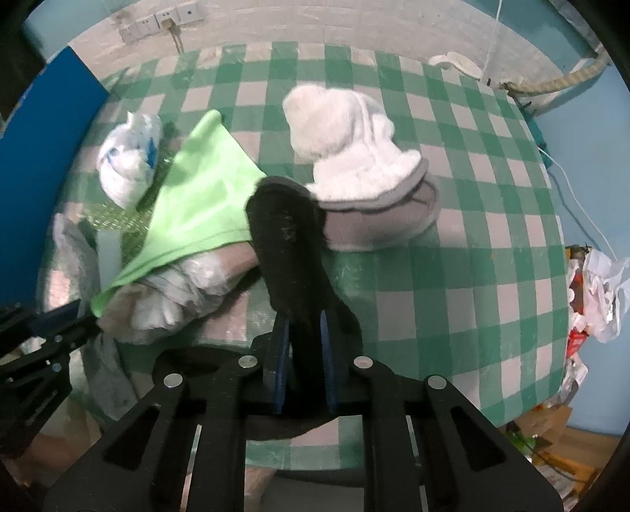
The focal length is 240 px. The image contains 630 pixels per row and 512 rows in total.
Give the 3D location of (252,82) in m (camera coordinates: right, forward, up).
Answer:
(-0.054, 0.202, 0.178)

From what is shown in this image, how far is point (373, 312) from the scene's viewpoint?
0.162m

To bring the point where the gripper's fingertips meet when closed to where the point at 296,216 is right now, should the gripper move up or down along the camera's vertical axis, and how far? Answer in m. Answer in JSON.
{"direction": "up", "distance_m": 0.056}

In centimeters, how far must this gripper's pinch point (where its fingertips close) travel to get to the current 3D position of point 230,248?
6.1

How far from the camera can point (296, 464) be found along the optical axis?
0.371 ft

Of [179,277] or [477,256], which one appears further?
[477,256]

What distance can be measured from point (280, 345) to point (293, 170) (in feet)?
0.479

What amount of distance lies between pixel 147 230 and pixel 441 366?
0.246 metres

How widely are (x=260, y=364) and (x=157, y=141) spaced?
20.2cm

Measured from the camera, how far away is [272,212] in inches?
4.59

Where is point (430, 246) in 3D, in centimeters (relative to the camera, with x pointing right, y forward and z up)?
(10.0, 17.7, 0.7)

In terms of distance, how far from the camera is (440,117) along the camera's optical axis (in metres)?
0.204

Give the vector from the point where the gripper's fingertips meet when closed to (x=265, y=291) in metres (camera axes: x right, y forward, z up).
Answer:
(-0.028, 0.035, 0.012)

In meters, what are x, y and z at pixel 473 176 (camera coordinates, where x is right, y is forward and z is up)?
(0.167, 0.190, 0.078)

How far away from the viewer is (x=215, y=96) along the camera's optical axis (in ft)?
0.652

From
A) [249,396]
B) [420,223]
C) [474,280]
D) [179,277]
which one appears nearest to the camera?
[249,396]

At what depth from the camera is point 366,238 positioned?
0.500 feet

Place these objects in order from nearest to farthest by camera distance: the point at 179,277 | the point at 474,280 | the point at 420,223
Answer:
the point at 179,277
the point at 420,223
the point at 474,280

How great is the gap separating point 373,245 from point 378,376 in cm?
10.1

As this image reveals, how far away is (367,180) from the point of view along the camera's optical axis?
0.132 m

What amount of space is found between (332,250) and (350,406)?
12.2 centimetres

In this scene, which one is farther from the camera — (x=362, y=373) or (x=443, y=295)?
(x=443, y=295)

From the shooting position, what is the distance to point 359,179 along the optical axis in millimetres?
133

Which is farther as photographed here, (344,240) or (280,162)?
(280,162)

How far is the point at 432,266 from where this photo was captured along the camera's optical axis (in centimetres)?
17.2

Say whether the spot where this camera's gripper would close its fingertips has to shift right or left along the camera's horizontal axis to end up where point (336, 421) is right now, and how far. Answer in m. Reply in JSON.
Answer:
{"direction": "right", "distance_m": 0.019}

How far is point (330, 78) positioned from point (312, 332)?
0.794ft
